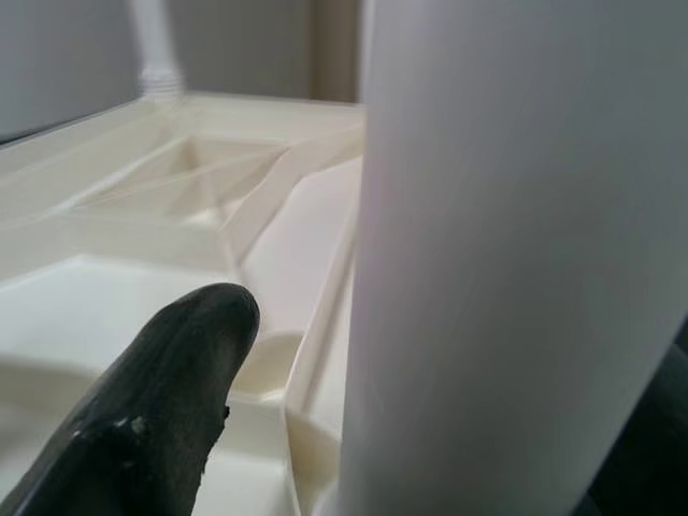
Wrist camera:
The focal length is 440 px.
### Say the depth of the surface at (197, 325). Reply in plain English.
About 7.2 cm.

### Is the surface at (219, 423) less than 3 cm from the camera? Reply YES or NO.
NO

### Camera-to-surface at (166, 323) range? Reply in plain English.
7.2 cm.

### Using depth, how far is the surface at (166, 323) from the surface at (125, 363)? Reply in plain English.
Estimated: 0.9 cm.

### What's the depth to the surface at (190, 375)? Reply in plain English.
Its depth is about 6.7 cm.

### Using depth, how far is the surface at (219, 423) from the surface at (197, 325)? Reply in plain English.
Close to 1.7 cm.

